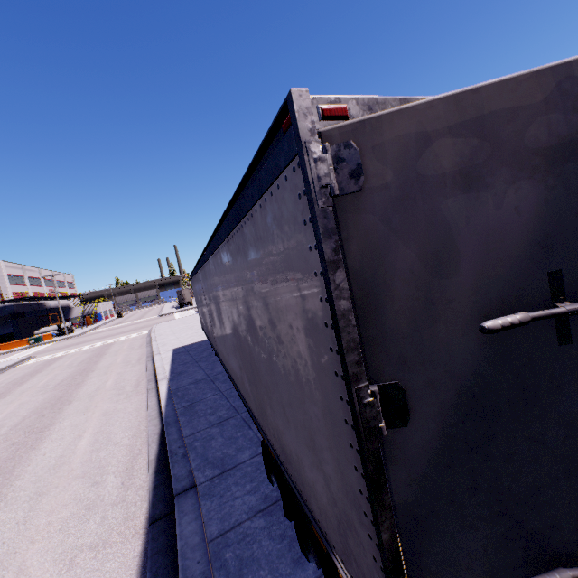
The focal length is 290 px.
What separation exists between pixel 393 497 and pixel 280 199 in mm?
1529

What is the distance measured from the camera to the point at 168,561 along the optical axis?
358 centimetres

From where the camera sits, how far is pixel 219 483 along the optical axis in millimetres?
4488

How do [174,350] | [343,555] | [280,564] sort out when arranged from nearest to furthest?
[343,555] < [280,564] < [174,350]

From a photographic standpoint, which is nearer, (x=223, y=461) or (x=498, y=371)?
(x=498, y=371)

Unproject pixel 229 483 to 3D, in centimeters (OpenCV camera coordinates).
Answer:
(-91, 299, 444)

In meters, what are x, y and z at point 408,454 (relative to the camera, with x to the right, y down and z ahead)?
(0.53, 0.74, 1.29)

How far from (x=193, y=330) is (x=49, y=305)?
209ft

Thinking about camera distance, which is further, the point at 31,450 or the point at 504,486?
the point at 31,450

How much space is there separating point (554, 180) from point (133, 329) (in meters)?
41.1

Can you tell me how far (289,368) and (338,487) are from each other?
2.47 feet

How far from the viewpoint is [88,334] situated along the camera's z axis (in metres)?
43.2

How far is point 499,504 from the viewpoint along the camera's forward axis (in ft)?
4.13

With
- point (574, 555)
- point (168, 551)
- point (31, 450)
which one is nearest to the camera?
point (574, 555)

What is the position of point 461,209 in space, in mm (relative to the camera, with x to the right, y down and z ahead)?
(697, -318, 1164)

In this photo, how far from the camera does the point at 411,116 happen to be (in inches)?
45.5

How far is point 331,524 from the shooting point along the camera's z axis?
196cm

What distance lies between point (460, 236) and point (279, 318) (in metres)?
1.21

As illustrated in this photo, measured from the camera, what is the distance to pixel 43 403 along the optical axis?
1194cm

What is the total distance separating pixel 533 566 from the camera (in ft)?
4.16

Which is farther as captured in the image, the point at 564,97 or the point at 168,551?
the point at 168,551

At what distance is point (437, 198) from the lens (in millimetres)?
1172
